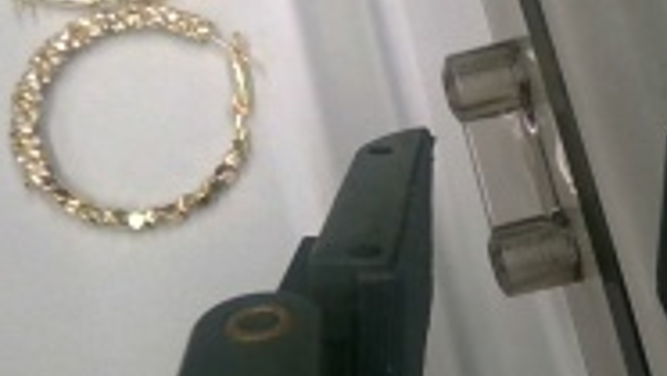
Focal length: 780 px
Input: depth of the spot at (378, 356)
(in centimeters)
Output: 6.4 cm.
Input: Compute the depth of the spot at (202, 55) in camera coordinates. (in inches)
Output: 6.3 in.
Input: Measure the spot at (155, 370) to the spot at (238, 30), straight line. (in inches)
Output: 2.6 in.
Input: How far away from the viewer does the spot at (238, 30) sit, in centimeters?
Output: 16.0 cm.
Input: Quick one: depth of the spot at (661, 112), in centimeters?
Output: 15.2 cm.
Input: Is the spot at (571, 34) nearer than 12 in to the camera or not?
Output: Yep.
